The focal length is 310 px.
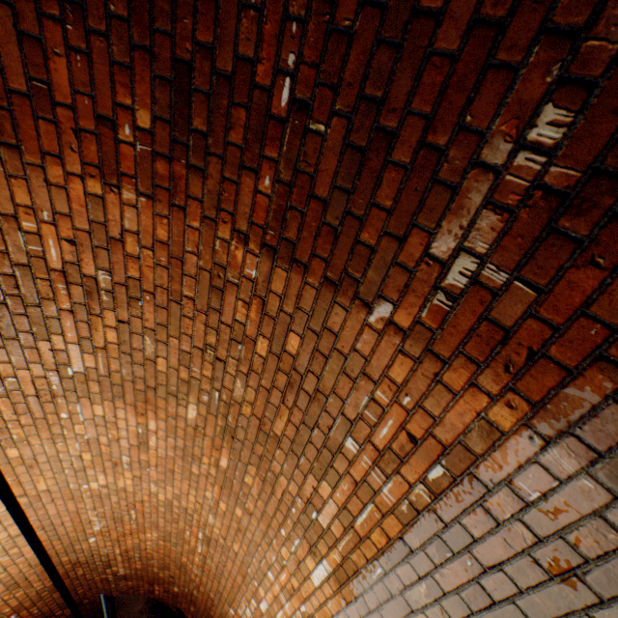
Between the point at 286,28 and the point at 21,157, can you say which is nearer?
the point at 286,28

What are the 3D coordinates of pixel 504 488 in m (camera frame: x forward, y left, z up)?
(1.09, -0.69, -0.63)

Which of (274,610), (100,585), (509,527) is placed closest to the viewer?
(509,527)

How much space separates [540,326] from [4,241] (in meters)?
2.63

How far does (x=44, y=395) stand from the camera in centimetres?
254

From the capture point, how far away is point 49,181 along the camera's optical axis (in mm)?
1632

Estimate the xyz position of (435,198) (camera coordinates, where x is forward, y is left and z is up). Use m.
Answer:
(1.04, -0.43, 0.37)

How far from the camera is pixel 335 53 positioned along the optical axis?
1092mm

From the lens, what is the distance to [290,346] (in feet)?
5.74

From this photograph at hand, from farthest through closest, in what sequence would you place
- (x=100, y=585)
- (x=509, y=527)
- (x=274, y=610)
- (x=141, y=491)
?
1. (x=100, y=585)
2. (x=141, y=491)
3. (x=274, y=610)
4. (x=509, y=527)

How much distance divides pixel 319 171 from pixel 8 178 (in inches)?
64.6

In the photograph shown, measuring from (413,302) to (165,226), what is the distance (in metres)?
1.39

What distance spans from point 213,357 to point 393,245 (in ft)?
4.86

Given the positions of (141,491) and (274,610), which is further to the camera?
(141,491)

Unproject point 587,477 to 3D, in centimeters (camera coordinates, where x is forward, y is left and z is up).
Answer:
(90, -81, -49)

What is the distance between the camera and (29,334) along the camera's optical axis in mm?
2176

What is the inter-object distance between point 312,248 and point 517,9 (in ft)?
3.15

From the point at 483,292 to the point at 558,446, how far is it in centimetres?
51

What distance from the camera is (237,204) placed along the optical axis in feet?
5.02

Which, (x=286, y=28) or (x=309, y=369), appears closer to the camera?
(x=286, y=28)

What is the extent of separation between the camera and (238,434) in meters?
2.41

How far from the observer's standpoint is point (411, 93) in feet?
3.29

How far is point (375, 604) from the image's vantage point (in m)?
1.78
